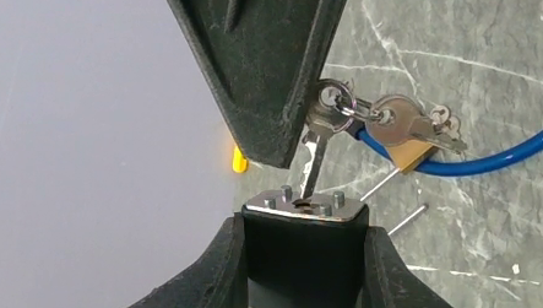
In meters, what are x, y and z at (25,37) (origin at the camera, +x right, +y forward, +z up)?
(-0.274, 0.637, 0.130)

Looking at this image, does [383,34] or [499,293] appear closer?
[499,293]

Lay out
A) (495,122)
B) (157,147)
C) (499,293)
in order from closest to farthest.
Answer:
1. (499,293)
2. (495,122)
3. (157,147)

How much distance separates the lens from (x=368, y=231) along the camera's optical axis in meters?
0.133

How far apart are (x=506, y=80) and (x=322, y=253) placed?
35.2 cm

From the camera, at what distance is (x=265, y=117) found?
5.39 inches

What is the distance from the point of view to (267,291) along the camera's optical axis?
0.146m

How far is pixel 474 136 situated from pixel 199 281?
1.275 feet

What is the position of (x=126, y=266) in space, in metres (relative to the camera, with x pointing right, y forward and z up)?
(-0.178, 0.681, -0.141)

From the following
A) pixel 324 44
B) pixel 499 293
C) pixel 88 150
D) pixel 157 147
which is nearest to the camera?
pixel 324 44

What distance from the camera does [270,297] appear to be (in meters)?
0.146

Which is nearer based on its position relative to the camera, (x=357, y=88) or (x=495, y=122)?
(x=495, y=122)

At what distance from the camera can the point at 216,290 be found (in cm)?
9.6

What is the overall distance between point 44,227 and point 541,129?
0.535 m

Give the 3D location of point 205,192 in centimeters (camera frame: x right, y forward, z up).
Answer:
(-8.8, 74.4, -5.3)

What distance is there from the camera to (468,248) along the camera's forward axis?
1.364 ft

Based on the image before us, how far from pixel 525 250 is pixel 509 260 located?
0.049ft

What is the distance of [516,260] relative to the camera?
37.7cm

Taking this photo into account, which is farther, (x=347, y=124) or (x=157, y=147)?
(x=157, y=147)

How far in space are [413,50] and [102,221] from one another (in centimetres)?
41.9

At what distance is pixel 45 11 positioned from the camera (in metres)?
0.650

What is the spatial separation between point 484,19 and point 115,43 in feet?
1.467

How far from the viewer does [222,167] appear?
758 millimetres
